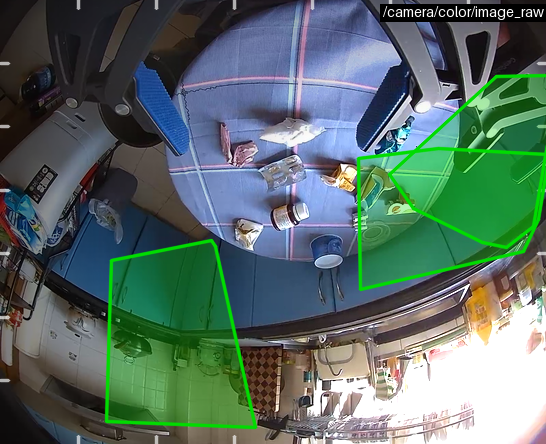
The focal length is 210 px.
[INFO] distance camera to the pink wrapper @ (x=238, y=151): 13 inches.
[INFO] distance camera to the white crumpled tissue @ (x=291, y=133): 10 inches.
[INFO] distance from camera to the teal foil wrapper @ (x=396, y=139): 11 inches.
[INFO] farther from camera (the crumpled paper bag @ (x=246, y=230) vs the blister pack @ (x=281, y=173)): The crumpled paper bag.
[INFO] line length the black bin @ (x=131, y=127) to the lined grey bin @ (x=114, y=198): 32 inches.
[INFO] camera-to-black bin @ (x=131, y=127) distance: 15 inches.
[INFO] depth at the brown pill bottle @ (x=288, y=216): 16 inches.
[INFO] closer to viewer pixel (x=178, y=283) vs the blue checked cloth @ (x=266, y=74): The blue checked cloth @ (x=266, y=74).
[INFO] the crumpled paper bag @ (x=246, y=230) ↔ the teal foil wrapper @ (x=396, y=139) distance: 14 inches.
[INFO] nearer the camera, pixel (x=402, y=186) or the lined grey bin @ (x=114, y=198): Pixel (x=402, y=186).
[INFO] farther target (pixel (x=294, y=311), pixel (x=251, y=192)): Pixel (x=294, y=311).
